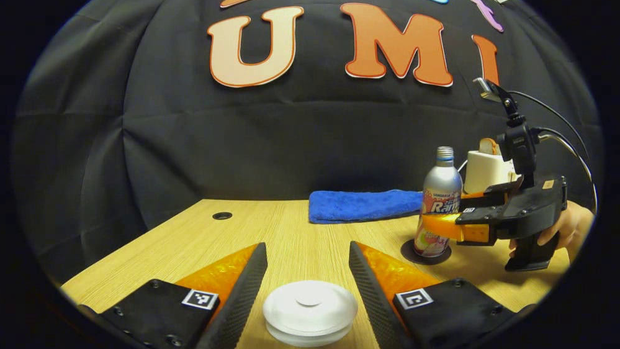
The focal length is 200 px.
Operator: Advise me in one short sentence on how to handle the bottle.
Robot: Grip it firmly around the body and keep it upright so it doesn't tip over.
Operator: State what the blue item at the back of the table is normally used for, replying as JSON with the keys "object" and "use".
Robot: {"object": "blue towel", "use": "wiping or drying things"}
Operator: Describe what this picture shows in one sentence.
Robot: Two grippers with orange fingers are at a wooden table, one in front of a white round object and the other, held by a hand, at a bottle, with a blue towel and a black cloth backdrop with colourful letters behind.
Operator: which is nearer, the wooden table at x=290, y=235 or pixel x=238, y=205
Robot: The wooden table at x=290, y=235 is nearer the lens.
Operator: Which one is farther, camera-wise: pixel x=300, y=236 or the coaster at x=424, y=254?
Robot: Pixel x=300, y=236 is farther.
Operator: Looking at this photo, what's the depth of pixel x=242, y=243?
Robot: Its depth is about 37.0 centimeters.
